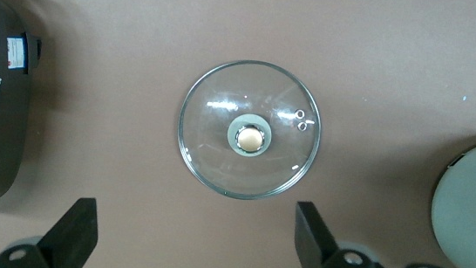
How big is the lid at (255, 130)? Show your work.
Physical size ≈ 24.0 cm
Edge pixels: (177, 130), (320, 130)
Apparent size = 320 − 177 = 143 px
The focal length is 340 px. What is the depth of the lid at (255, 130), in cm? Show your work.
Distance = focal length × physical size / apparent size = 340 × 24.0 / 143 = 57.1 cm
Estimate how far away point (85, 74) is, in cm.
57.6
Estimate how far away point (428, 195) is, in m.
0.570
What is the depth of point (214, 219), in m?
0.591
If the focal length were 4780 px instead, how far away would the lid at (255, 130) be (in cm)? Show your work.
Distance = focal length × physical size / apparent size = 4780 × 24.0 / 143 = 802.2 cm
